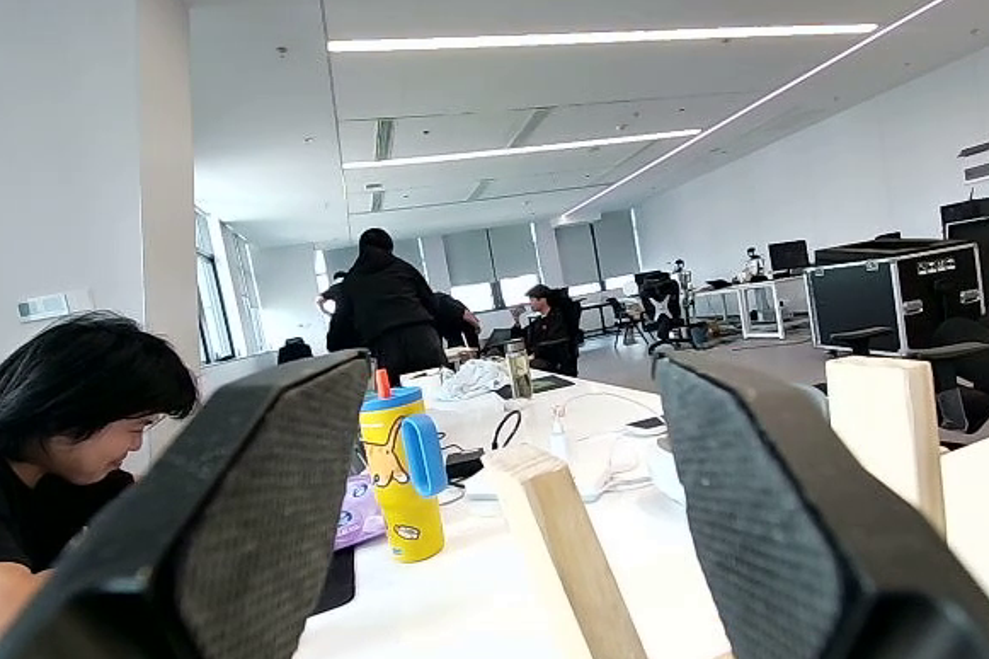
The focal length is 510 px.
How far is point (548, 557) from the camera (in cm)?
15.8
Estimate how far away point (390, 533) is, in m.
0.644
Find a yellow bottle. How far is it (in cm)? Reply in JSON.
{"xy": [400, 440], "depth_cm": 62.1}
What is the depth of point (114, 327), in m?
0.855
